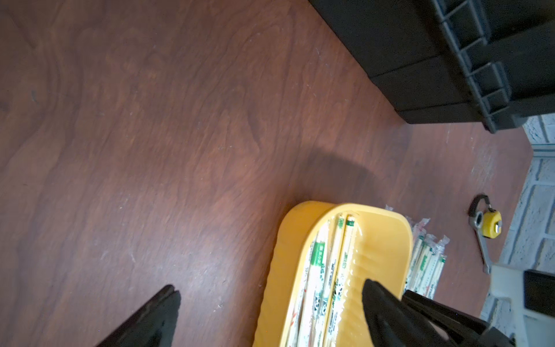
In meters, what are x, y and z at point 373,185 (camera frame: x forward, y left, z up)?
(0.279, -0.142, -0.013)

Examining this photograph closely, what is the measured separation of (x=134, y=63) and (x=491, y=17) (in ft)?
0.844

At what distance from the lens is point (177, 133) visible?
16.2 centimetres

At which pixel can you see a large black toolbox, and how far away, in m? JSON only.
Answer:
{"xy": [421, 60], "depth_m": 0.190}

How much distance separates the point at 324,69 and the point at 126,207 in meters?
0.229

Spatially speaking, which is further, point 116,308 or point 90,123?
point 116,308

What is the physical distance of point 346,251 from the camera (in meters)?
0.258

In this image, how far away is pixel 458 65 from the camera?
0.174 meters

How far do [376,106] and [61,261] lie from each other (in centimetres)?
34.9

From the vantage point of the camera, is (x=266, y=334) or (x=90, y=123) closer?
(x=90, y=123)

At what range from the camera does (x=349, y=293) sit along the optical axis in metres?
0.271

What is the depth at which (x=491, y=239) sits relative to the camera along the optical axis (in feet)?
1.674

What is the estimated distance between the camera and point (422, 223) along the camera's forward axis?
0.337m

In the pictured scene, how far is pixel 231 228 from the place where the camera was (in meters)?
0.193

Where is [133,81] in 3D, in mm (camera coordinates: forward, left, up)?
(145, 105, 66)

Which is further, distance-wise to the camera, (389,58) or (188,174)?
(389,58)

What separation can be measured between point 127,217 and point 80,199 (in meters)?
0.032

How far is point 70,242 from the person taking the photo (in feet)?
0.463
